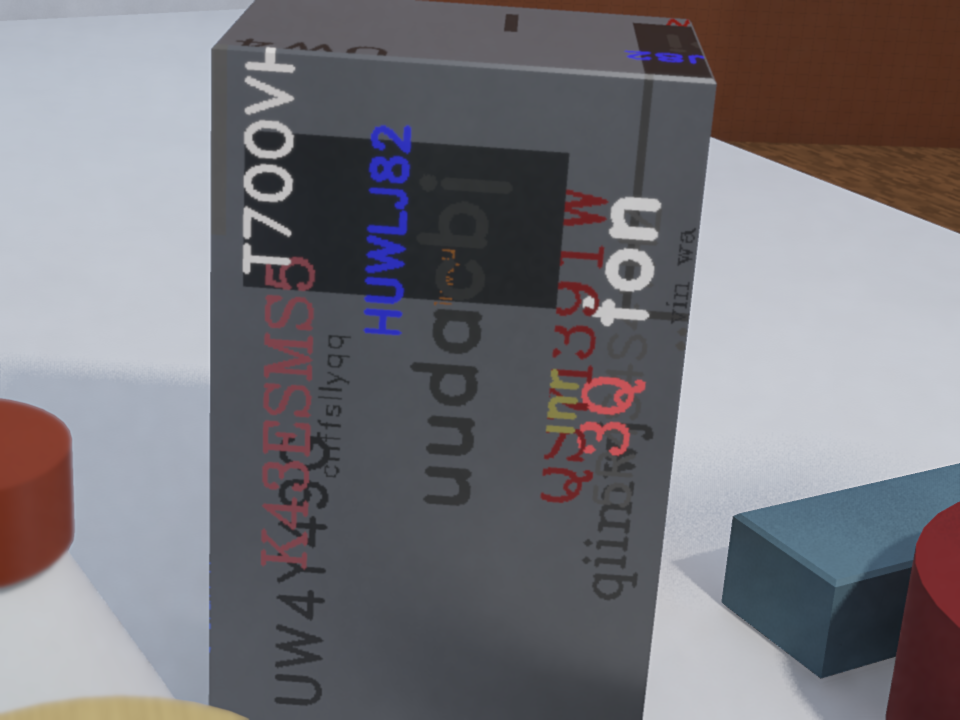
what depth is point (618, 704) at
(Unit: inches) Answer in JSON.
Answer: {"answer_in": 15.1}
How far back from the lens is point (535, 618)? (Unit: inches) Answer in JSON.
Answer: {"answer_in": 14.8}
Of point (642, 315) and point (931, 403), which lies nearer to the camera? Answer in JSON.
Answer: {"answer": "point (642, 315)"}
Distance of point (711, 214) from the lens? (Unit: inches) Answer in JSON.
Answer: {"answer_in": 32.1}
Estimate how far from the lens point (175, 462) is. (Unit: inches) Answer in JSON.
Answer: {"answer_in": 20.9}
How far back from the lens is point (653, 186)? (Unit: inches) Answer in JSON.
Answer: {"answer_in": 13.3}
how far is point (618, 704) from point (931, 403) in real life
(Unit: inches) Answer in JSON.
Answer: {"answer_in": 10.8}
